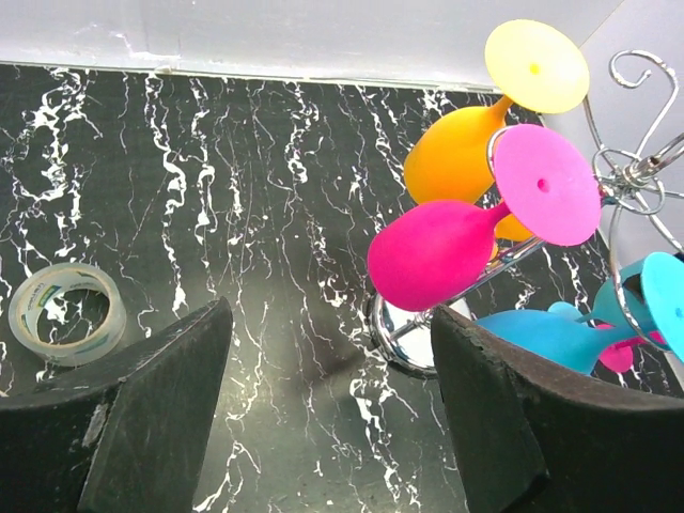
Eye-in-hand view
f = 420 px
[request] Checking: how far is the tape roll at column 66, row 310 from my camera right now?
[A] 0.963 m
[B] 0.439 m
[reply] [B]
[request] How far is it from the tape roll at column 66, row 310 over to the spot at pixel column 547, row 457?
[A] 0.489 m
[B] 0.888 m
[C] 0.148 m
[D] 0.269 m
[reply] [A]
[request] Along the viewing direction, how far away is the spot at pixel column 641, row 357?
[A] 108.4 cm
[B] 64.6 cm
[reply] [B]
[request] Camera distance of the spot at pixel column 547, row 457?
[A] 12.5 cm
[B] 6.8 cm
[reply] [B]
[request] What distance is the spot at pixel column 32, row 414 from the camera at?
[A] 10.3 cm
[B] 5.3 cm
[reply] [B]
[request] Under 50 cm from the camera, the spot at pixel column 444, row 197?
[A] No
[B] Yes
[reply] [B]
